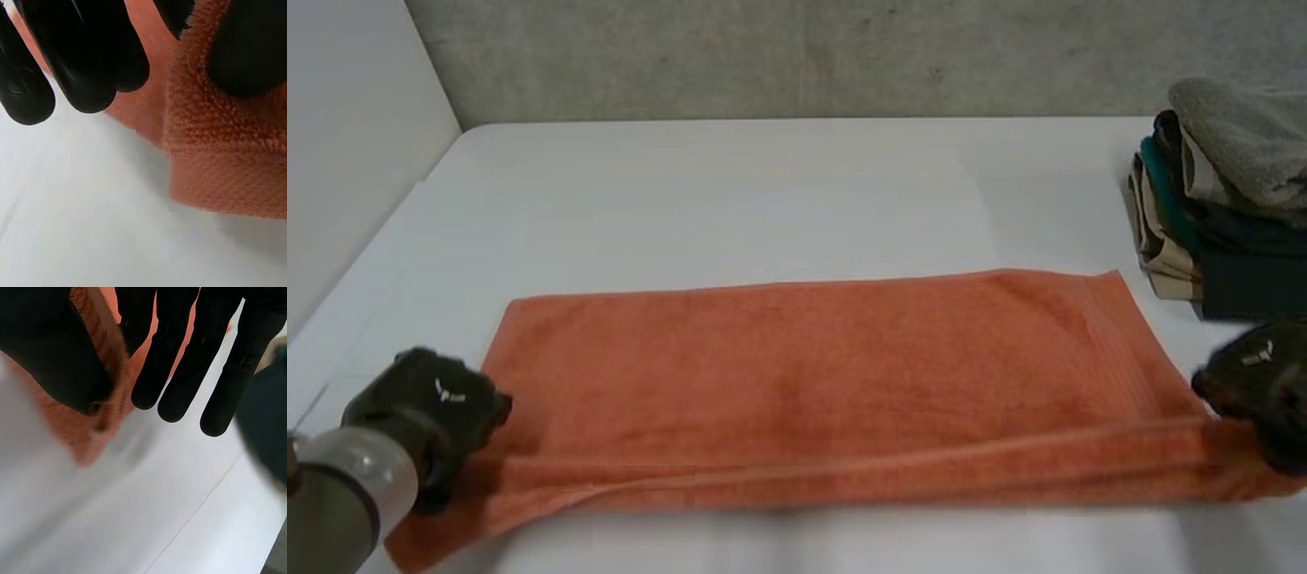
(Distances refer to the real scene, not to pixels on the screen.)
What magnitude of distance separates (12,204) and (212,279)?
0.533 ft

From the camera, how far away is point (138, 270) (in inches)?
8.31

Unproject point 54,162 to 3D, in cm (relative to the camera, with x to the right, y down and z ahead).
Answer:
(-6.0, 1.2, 26.9)

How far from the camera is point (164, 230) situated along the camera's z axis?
8.03 inches

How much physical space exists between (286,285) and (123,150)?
0.358 ft

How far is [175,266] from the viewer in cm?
19.8

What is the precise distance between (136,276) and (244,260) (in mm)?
60

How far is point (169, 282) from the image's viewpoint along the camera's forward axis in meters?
0.199

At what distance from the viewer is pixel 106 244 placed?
227 mm

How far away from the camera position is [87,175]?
24.7 centimetres

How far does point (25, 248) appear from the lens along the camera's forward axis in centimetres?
27.2

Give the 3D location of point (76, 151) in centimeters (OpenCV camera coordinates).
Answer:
(-4.3, 0.5, 25.7)

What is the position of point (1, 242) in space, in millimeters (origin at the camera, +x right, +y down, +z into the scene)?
(-101, 70, 290)

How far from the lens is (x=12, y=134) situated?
308mm

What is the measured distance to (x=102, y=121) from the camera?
248mm
